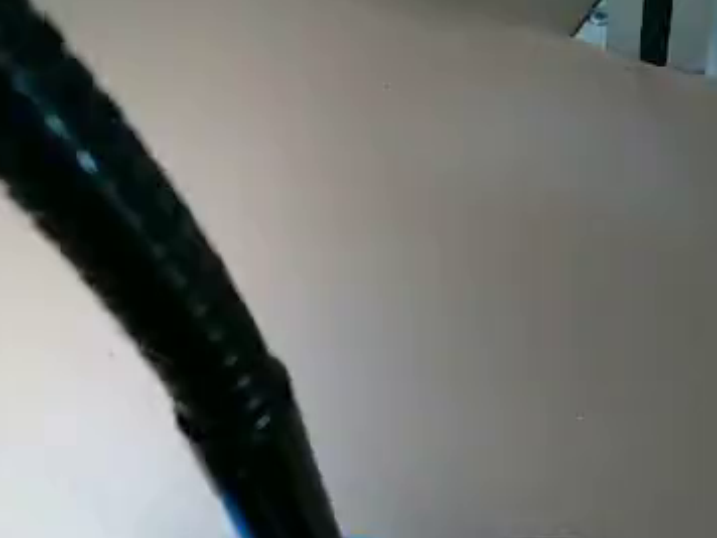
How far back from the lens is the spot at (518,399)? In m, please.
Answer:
0.220 metres
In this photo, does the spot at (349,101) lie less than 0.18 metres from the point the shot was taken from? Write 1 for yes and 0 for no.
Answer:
0
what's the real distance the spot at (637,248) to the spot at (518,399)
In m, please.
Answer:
0.065 metres
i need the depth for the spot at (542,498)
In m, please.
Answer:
0.199 metres
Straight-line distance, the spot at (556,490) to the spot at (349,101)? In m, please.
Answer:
0.183 metres
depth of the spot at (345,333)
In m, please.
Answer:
0.249 metres
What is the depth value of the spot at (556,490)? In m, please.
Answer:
0.200 metres
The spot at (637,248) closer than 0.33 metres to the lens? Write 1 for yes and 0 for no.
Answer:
1
